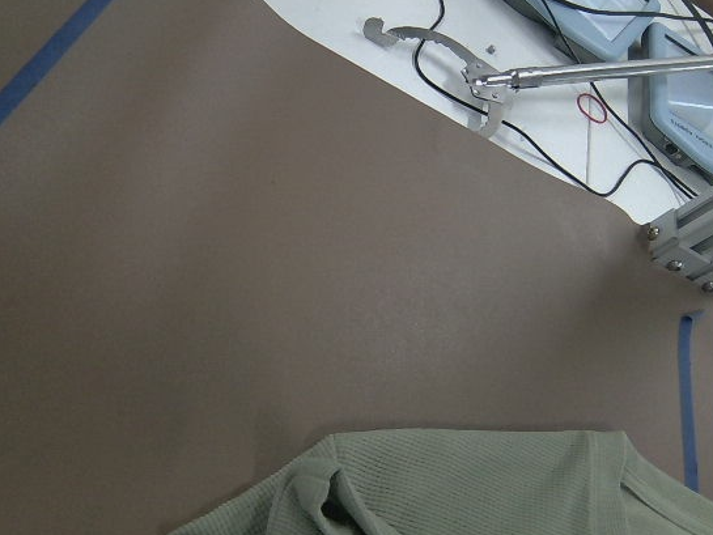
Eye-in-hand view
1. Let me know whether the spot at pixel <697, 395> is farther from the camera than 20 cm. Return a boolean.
true
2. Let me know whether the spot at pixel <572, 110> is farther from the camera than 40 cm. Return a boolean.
true
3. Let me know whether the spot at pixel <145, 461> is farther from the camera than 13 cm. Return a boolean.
true
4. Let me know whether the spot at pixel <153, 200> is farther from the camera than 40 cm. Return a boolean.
false
